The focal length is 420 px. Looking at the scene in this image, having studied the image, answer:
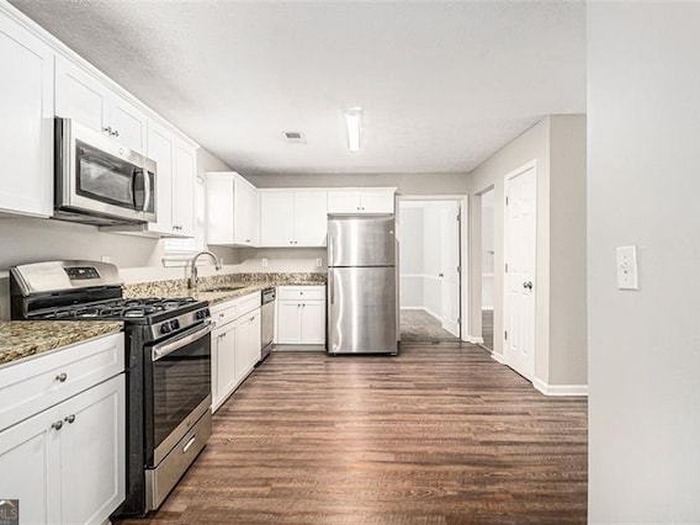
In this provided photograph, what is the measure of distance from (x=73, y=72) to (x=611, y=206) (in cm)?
232

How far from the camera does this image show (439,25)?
224 cm

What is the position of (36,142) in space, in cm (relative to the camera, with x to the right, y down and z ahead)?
(-133, -51, 176)

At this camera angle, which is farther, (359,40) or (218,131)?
(218,131)

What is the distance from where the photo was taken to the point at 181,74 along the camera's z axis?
277 cm

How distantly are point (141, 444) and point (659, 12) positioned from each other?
91.2 inches

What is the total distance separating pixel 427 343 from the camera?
5.95m

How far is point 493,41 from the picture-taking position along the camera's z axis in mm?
2420

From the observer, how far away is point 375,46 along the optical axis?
2.44 meters

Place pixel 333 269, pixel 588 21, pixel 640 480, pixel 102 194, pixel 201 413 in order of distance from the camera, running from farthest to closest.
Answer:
pixel 333 269, pixel 201 413, pixel 102 194, pixel 588 21, pixel 640 480

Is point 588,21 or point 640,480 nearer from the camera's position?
point 640,480

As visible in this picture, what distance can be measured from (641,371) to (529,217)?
322 cm

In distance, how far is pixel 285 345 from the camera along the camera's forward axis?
548 cm

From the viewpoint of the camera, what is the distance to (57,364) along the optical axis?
4.69 ft

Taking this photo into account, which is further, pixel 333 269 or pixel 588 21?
pixel 333 269

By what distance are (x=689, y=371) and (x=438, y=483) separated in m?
1.56

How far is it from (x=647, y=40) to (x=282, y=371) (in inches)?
161

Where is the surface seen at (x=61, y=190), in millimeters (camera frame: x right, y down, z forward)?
(-1301, -325, 1864)

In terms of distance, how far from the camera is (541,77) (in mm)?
2907

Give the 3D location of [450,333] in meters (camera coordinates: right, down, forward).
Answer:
(1.57, 1.11, 6.71)

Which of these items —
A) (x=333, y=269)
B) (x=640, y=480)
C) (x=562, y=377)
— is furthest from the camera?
(x=333, y=269)

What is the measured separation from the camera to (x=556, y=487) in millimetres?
2166

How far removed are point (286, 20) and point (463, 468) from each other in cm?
257
